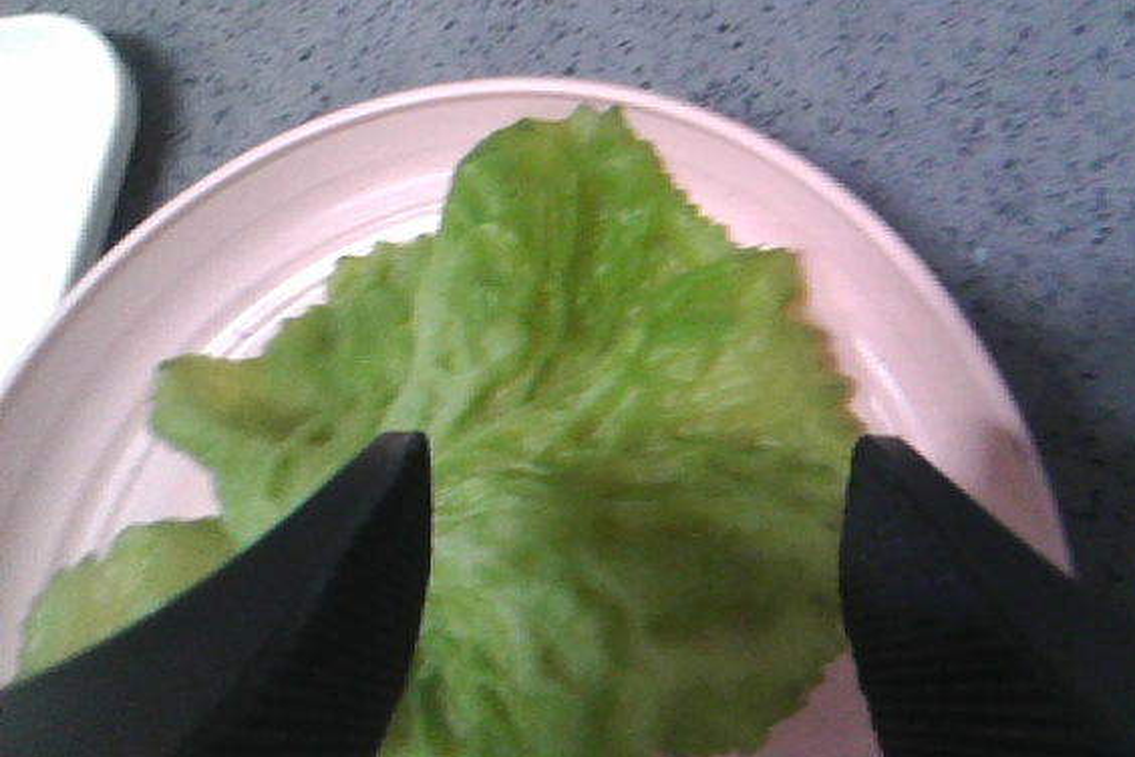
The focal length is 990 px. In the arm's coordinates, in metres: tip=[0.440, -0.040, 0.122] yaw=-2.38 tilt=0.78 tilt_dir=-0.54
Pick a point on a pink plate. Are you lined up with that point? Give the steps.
Pink plate: at (238, 254)
Going straight down, the gripper lands at: (701, 545)
Offset right in the image: about -0.094 m
Offset up in the image: about 0.058 m
Image right, in the arm's axes = (cos(yaw), sin(yaw)) = (cos(-2.38), sin(-2.38)) = (-0.724, -0.690)
Image up, in the arm's axes = (-sin(yaw), cos(yaw)) = (0.690, -0.724)
Move = offset right * image right + offset up * image up = -0.094 * (-0.724, -0.690) + 0.058 * (0.690, -0.724) = (0.108, 0.023) m
New position = tip + move = (0.440, -0.040) + (0.108, 0.023) = (0.548, -0.017) m
Distance to move = sqrt(0.108^2 + 0.023^2) = 0.110 m
Lined up (within 0.02 m)? 0.110 >= 0.02, so no
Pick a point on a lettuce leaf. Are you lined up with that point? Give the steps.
Lettuce leaf: at (624, 391)
Going straight down, the gripper lands at: (701, 545)
Offset right in the image: about -0.013 m
Offset up in the image: about 0.025 m
Image right, in the arm's axes = (cos(yaw), sin(yaw)) = (cos(-2.38), sin(-2.38)) = (-0.724, -0.690)
Image up, in the arm's axes = (-sin(yaw), cos(yaw)) = (0.690, -0.724)
Move = offset right * image right + offset up * image up = -0.013 * (-0.724, -0.690) + 0.025 * (0.690, -0.724) = (0.027, -0.009) m
New position = tip + move = (0.440, -0.040) + (0.027, -0.009) = (0.467, -0.049) m
Distance to move = sqrt(0.027^2 + (-0.009)^2) = 0.028 m
Lined up (within 0.02 m)? 0.028 >= 0.02, so no
